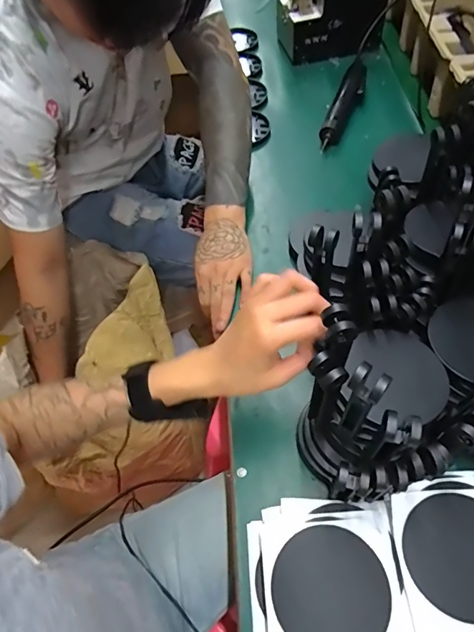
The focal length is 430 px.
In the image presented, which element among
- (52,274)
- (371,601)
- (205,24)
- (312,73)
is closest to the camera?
(371,601)

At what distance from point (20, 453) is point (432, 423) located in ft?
1.225

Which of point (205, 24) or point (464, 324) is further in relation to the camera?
point (205, 24)

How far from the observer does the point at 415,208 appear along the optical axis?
0.507 m

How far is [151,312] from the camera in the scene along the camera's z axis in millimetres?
800

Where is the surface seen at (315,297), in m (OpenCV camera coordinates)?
(0.063, -0.015, 0.347)

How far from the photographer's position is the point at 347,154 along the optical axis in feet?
2.328

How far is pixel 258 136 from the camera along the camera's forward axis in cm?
72.8

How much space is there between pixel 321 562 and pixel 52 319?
52.9cm

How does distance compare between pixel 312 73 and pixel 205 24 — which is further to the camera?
pixel 312 73

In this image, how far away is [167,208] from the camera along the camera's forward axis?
0.813m

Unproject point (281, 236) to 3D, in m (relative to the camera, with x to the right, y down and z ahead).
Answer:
(0.065, -0.118, 0.634)

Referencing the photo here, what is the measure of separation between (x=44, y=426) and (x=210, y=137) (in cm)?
42.2

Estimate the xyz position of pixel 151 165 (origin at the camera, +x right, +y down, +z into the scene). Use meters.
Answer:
(-0.179, -0.314, 0.896)

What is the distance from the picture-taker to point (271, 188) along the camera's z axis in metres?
0.663

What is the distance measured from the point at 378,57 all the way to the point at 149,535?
91.4 centimetres

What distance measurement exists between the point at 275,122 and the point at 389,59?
0.304 meters

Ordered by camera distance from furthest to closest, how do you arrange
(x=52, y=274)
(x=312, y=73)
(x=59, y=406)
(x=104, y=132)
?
(x=312, y=73), (x=104, y=132), (x=52, y=274), (x=59, y=406)

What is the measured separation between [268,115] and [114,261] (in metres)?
0.405

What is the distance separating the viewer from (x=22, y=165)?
0.583 meters

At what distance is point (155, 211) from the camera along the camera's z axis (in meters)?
0.801

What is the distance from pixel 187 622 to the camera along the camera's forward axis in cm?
51.9

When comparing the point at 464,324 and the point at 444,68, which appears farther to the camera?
the point at 444,68
